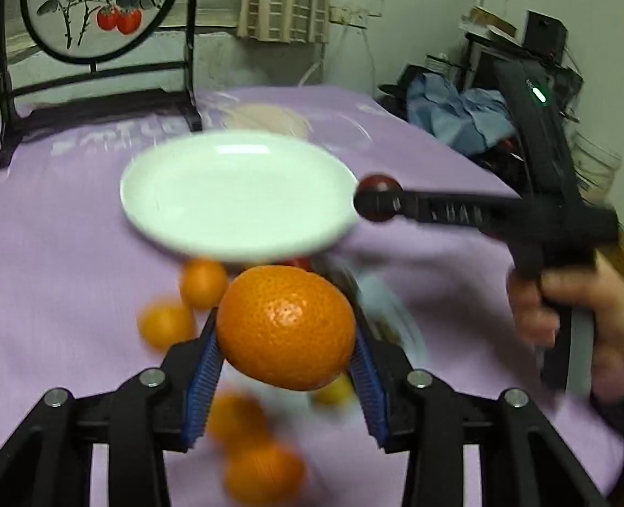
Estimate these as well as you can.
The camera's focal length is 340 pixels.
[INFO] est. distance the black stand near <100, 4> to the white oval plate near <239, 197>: 40.2 centimetres
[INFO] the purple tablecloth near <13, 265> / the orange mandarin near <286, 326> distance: 29.3 centimetres
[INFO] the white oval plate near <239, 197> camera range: 36.1 centimetres
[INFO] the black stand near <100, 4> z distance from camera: 32.9 centimetres
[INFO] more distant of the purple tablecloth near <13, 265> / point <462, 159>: point <462, 159>
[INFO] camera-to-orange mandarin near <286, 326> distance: 10.0 centimetres
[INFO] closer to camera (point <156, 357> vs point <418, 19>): point <156, 357>
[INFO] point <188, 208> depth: 33.0 centimetres
